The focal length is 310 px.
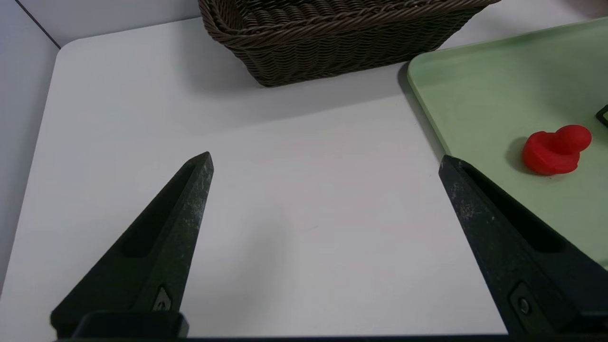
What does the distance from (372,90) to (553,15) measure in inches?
11.18

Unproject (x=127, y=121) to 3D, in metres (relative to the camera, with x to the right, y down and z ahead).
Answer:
(-0.202, -0.060, 0.349)

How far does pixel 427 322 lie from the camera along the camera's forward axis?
0.238 meters

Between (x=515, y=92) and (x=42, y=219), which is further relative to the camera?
(x=515, y=92)

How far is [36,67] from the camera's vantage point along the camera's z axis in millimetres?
379

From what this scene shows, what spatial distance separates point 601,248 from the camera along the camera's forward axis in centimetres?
25.7

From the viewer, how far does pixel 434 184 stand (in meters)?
0.295

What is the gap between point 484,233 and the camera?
0.093m

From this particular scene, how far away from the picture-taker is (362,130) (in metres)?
0.329

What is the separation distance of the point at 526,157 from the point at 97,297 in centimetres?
34.4

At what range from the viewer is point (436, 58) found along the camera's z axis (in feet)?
1.202

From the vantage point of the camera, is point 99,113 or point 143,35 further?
point 143,35

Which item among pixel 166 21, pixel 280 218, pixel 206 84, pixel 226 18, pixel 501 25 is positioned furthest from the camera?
pixel 166 21

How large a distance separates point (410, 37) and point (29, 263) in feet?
1.410

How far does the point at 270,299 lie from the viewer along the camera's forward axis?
252 mm

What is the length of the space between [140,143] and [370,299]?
28.3 cm

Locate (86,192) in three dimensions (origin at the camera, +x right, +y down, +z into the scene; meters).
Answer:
(-0.220, 0.019, 0.307)

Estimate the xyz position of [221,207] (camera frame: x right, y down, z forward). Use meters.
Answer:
(-0.078, 0.033, 0.293)

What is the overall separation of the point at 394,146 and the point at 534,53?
0.748 ft

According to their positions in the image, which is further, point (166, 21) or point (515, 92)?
point (166, 21)

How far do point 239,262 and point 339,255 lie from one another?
0.087 m

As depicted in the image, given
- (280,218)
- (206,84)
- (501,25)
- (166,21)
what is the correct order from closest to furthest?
(280,218) → (206,84) → (501,25) → (166,21)

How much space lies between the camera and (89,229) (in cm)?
28.8
